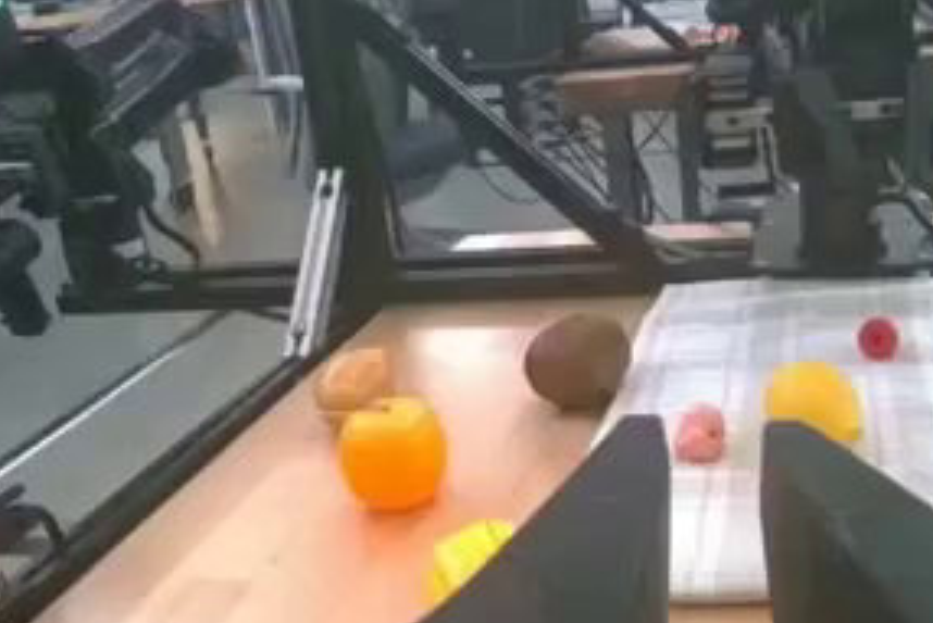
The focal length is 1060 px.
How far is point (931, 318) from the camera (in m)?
0.660
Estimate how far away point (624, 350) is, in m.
0.613
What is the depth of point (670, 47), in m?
2.104
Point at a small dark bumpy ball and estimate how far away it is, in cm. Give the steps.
Location: (575, 360)
Edges: (526, 362), (627, 362)
Span in the image = 627 - 526 = 101 px
Real span ≈ 5.7 cm
Depth = focal length * real span / span in the image = 1060 * 5.7 / 101 = 59.8 cm
